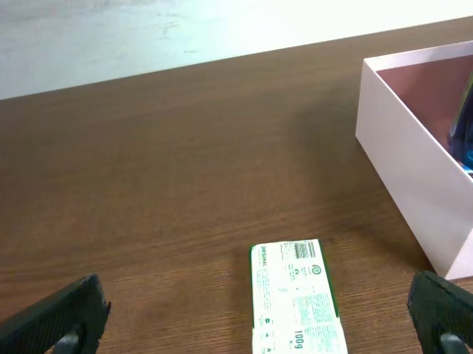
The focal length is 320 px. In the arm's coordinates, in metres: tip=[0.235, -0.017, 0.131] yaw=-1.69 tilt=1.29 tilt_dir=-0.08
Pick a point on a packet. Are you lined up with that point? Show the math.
Packet: pixel (292, 294)
Where the gripper would land if it went straight down: below the image
Gap right in the image ≈ 0.007 m
Gap up in the image ≈ 0.059 m
Image right, in the arm's axes = (cos(yaw), sin(yaw)) = (cos(-1.69), sin(-1.69)) = (-0.119, -0.993)
Image up, in the arm's axes = (-sin(yaw), cos(yaw)) = (0.993, -0.119)
Move = gap right × image right + gap up × image up = 0.007 × (-0.119, -0.993) + 0.059 × (0.993, -0.119) = (0.058, -0.014) m
Goal = tip + move = (0.235, -0.017) + (0.058, -0.014) = (0.293, -0.031) m
Length of the move = √(0.058² + (-0.014)²) = 0.060 m
Lined up (within 0.02 m)? 0.060 ≥ 0.02, so no
